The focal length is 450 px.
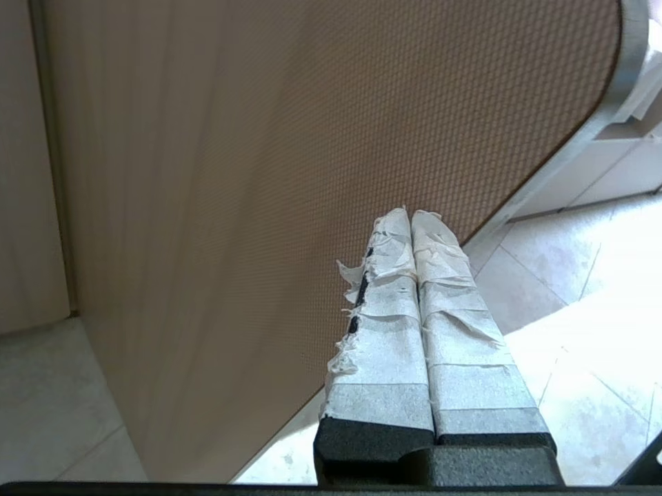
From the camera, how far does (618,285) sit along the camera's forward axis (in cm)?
156.0

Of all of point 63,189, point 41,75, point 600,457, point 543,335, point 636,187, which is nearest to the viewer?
point 41,75

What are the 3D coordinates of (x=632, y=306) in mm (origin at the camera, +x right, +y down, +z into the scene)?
(1093, 211, 1518)

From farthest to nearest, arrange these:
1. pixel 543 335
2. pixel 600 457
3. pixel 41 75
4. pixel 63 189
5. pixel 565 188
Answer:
1. pixel 565 188
2. pixel 543 335
3. pixel 600 457
4. pixel 63 189
5. pixel 41 75

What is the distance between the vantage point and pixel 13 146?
1.638ft

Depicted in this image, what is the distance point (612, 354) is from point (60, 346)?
4.814 ft

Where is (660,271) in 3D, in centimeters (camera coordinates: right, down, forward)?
(137.0, 9.8, 172.8)

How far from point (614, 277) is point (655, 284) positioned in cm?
24.2

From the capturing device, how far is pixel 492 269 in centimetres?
137.3

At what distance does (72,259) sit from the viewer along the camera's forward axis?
691 millimetres

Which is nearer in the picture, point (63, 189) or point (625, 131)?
point (63, 189)

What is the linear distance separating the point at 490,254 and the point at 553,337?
1.045 feet

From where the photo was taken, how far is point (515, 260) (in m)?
1.442

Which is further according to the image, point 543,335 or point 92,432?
point 543,335

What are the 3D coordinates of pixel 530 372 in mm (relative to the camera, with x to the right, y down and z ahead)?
(550, 343, 1183)

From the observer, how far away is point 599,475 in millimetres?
1056

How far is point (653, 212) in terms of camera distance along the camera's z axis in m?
2.007

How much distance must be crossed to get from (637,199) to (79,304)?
2.300 metres

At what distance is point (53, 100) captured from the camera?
0.478 meters

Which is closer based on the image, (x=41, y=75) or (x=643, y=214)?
(x=41, y=75)

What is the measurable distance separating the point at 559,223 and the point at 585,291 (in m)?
0.309

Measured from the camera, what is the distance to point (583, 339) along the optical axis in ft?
4.352

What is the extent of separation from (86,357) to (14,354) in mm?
106
